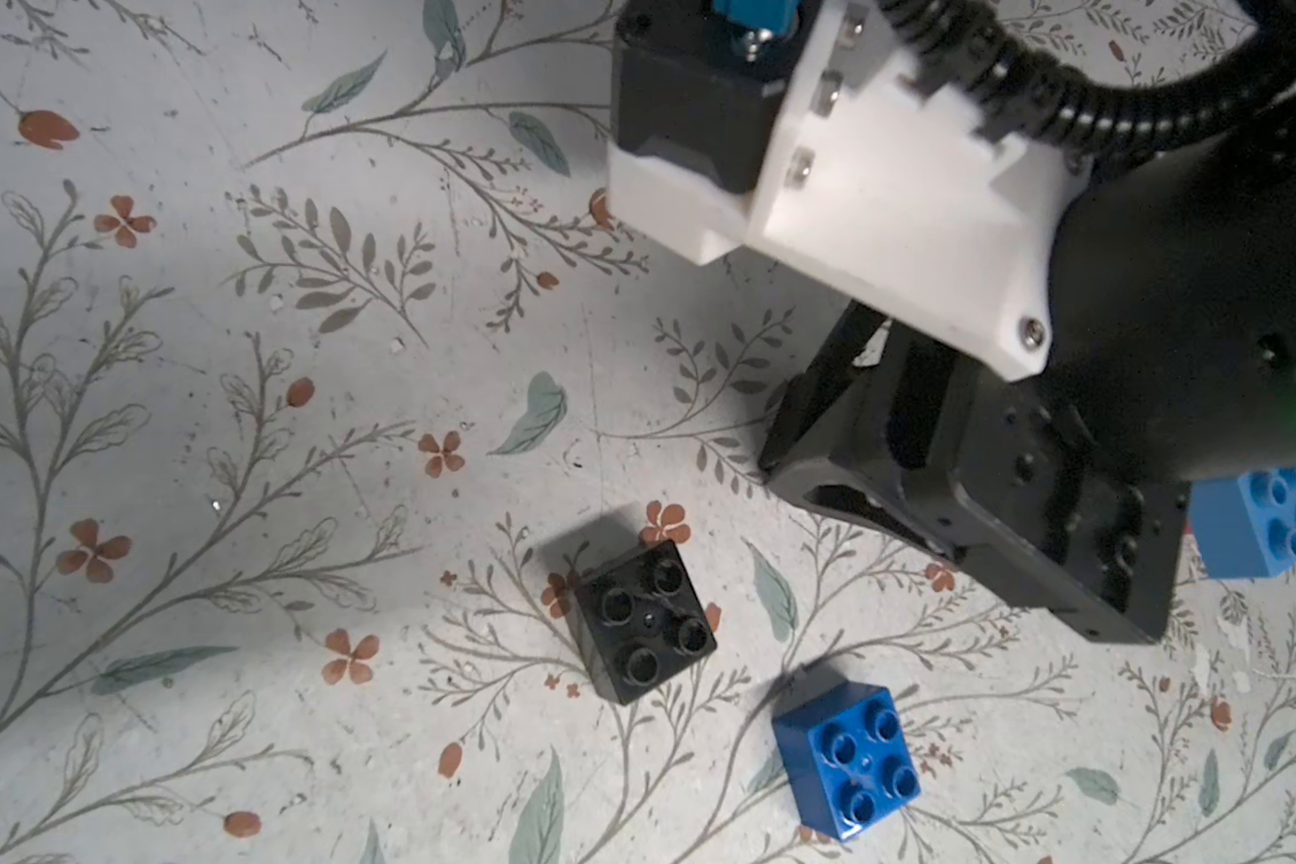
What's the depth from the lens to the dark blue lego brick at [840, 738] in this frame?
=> around 8.6 inches
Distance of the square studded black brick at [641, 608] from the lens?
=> around 8.0 inches
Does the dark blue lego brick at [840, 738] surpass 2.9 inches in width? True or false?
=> false
